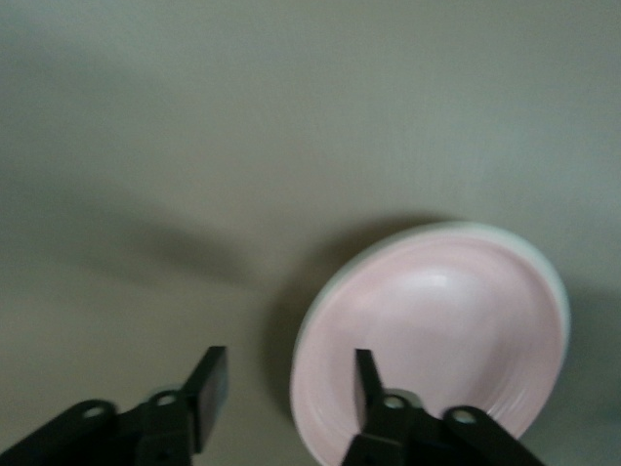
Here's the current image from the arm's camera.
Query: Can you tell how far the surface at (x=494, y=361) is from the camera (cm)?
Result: About 27.0 centimetres
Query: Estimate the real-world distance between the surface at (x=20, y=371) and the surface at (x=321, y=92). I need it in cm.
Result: About 26.8 centimetres
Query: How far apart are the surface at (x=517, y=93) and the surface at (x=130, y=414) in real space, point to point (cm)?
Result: About 26.5 centimetres
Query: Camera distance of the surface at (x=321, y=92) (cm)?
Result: About 22.5 centimetres
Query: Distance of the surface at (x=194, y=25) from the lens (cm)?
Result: About 20.8 centimetres
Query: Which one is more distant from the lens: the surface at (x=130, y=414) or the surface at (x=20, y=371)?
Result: The surface at (x=20, y=371)
